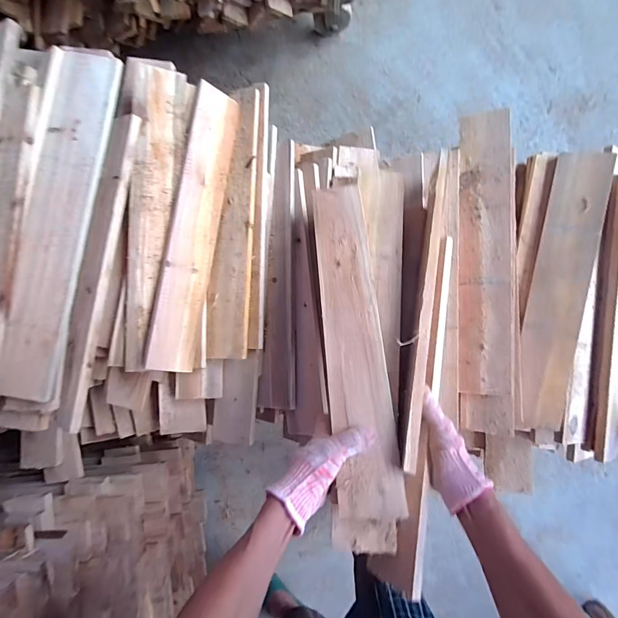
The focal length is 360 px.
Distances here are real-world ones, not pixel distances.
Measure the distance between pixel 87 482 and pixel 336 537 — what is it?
54.1 centimetres

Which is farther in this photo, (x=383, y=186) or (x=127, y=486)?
(x=127, y=486)

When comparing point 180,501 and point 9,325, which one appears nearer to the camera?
point 9,325

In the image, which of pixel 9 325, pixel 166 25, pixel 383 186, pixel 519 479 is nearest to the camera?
pixel 9 325

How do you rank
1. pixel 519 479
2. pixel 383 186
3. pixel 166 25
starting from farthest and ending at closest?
1. pixel 166 25
2. pixel 519 479
3. pixel 383 186

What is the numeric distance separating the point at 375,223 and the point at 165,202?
353 millimetres

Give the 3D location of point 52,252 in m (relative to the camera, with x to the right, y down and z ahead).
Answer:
(-0.357, -0.079, 0.478)

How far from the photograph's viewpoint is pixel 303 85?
1.07 m

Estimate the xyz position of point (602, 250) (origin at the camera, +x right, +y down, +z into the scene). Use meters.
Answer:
(0.516, -0.105, 0.663)

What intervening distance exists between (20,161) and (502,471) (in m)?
0.96

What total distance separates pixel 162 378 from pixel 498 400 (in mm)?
587

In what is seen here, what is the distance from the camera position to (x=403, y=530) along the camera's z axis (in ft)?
1.61

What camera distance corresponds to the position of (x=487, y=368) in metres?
0.64

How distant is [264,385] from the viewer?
0.67 m

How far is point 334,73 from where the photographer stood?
1.07 m

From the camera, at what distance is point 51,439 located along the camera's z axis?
72.7cm

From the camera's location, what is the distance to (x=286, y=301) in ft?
2.15

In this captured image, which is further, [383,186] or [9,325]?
[383,186]

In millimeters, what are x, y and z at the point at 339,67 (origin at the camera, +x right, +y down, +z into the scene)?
(91, -735, 1062)

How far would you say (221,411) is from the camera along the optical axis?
655 mm

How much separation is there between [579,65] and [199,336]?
125.5 centimetres

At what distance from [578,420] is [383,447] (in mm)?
426

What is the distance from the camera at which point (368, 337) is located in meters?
0.52
